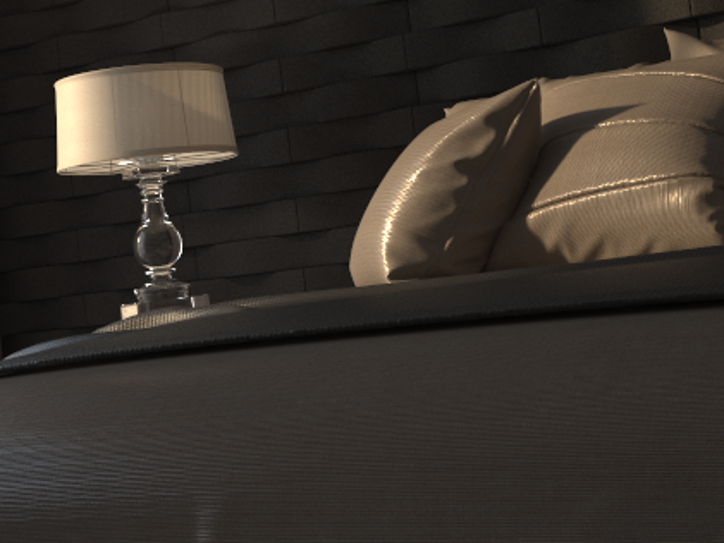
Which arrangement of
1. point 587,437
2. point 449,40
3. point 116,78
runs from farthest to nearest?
point 449,40 > point 116,78 > point 587,437

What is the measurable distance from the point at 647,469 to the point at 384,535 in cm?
30

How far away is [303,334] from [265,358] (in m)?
0.07

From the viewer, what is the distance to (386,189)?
292 cm

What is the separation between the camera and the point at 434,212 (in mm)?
2796

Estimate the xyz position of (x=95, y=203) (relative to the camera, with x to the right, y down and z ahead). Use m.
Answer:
(-0.82, -0.21, 4.66)

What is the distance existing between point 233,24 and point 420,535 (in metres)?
2.95

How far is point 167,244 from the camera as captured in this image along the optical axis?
12.7 feet

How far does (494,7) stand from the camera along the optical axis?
12.9ft

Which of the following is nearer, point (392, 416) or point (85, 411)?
point (392, 416)

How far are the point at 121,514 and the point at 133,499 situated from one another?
24mm

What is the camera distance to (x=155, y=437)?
6.07 feet

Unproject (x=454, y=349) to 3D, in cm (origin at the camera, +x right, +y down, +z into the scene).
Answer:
(11, 9, 177)

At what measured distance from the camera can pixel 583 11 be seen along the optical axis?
3813mm

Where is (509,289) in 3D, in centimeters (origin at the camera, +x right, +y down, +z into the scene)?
(20, 2, 205)

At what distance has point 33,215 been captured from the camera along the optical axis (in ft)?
15.6

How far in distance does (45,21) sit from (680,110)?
259 cm

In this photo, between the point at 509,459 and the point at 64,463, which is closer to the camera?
the point at 509,459

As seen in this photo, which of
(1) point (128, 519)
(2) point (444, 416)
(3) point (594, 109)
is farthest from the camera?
(3) point (594, 109)

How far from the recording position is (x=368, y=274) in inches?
117

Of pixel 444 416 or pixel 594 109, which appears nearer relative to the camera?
pixel 444 416

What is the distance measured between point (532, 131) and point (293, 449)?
124 cm

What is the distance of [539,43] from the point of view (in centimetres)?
386
